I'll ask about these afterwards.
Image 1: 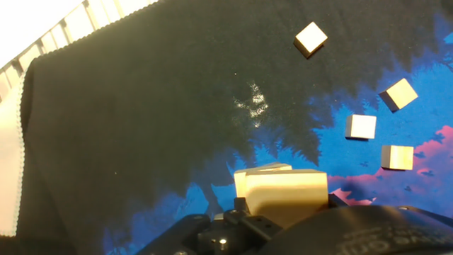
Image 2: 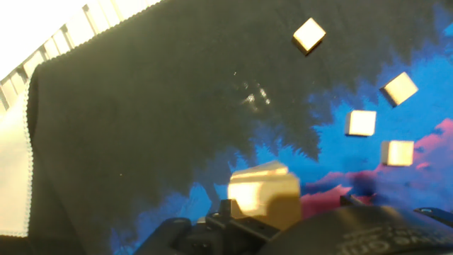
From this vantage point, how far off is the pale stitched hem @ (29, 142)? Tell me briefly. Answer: About 49.2 cm.
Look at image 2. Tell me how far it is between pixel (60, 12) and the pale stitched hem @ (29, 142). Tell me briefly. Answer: Straight line: 20.5 cm.
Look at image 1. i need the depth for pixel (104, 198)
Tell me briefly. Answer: About 46.9 cm.
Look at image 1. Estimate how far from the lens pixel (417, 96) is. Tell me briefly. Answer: Roughly 44.6 cm.
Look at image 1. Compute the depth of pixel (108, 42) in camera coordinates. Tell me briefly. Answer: Looks like 48.1 cm.
